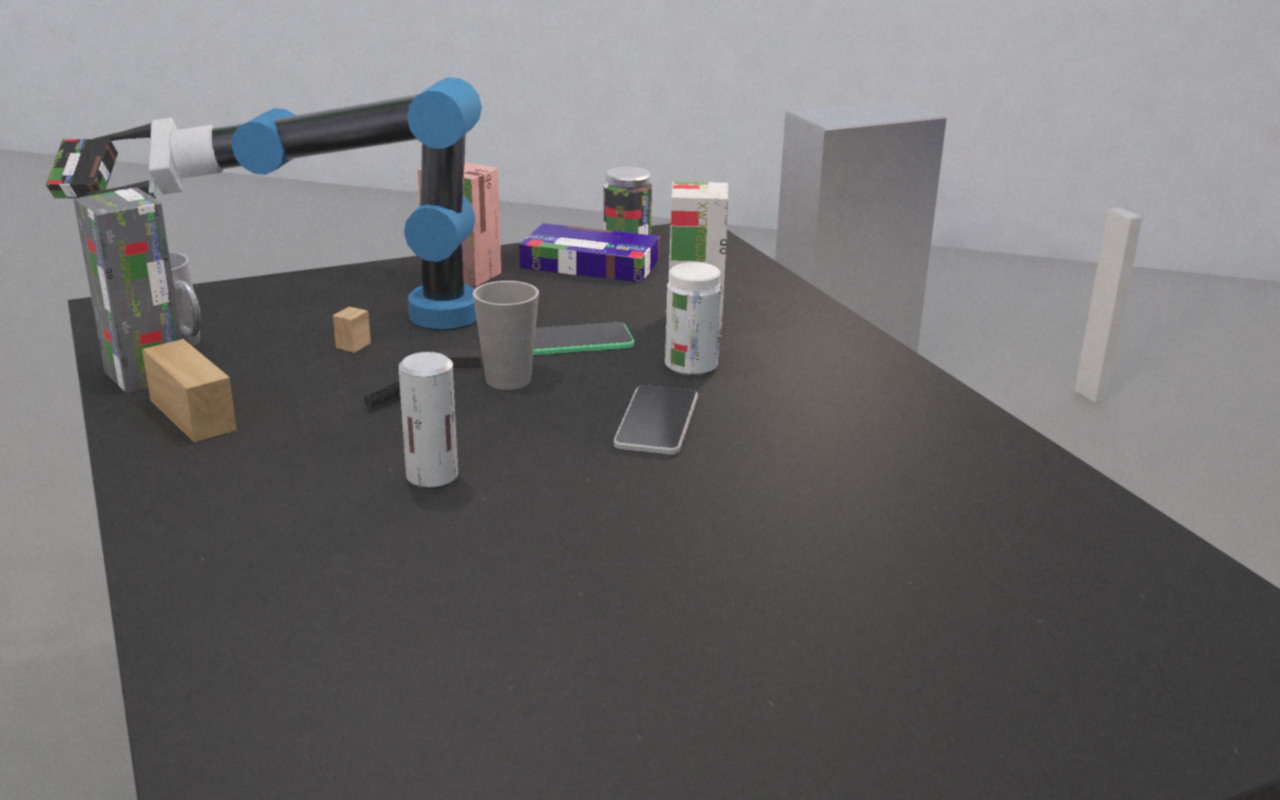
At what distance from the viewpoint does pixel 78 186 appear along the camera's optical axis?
170.0 centimetres

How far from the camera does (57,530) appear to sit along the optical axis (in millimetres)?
2769

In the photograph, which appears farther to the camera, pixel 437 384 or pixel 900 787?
pixel 437 384

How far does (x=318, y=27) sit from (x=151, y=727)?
4.22m

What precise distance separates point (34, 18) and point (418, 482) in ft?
15.23

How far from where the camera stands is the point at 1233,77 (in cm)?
405.5

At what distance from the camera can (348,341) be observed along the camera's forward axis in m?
1.62

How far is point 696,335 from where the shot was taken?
1554mm

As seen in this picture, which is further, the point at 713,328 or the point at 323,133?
the point at 323,133

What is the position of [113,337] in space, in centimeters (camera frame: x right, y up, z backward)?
(-60.9, 7.2, -149.0)

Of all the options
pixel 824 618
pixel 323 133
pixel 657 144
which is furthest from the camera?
pixel 657 144

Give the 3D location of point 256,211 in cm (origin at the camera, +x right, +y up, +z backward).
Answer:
(-140.9, 69.2, -473.4)

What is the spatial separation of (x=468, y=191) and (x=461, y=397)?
0.39 meters

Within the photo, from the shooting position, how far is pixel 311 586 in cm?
116.7

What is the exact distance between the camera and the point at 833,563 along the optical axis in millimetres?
1217

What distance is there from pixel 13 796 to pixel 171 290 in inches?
41.37

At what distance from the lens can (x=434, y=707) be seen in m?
1.02

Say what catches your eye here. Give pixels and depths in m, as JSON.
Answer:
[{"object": "jar", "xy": [628, 200], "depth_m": 1.943}, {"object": "box", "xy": [590, 252], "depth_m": 1.867}]
